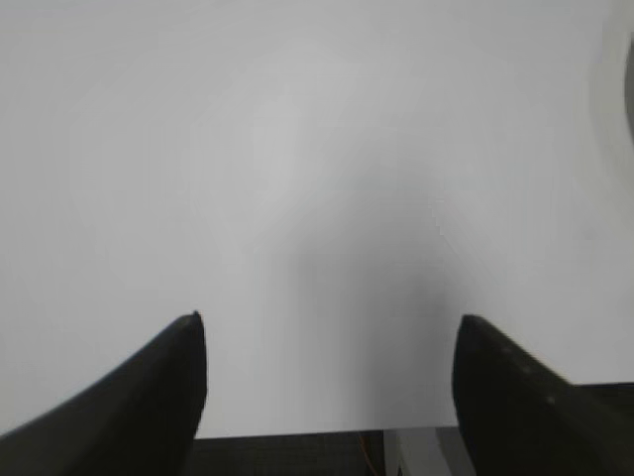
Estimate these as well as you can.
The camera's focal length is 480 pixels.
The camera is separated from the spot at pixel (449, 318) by 32.2 cm.
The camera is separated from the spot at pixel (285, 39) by 31.5 cm.
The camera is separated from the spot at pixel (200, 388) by 11.4 cm.
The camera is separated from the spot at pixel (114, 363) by 33.6 cm.
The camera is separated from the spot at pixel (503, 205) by 31.5 cm.
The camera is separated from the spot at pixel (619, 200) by 31.2 cm.
